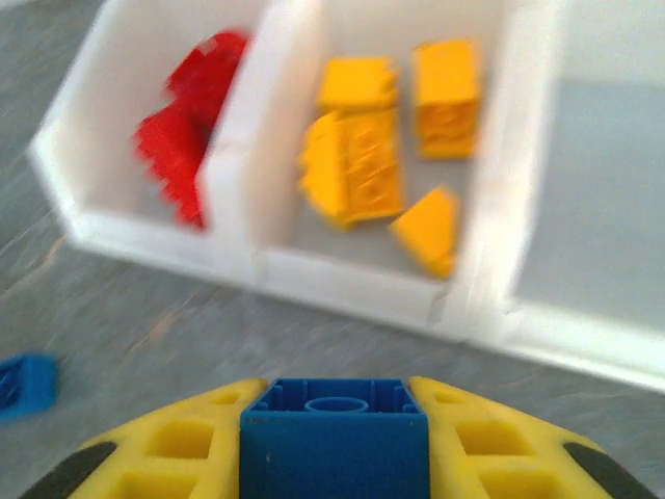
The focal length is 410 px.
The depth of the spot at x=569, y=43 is 0.217 meters.
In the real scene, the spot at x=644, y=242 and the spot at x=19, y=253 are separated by 0.409 meters, point to point.
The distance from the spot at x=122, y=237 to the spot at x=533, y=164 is 0.220 meters.
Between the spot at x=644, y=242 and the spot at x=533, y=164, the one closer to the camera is the spot at x=533, y=164.
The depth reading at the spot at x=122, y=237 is 0.238 meters.
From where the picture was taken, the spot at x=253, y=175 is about 0.191 meters away.
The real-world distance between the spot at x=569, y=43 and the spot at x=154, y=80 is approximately 0.258 meters.
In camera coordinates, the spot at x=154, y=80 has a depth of 0.277 meters.
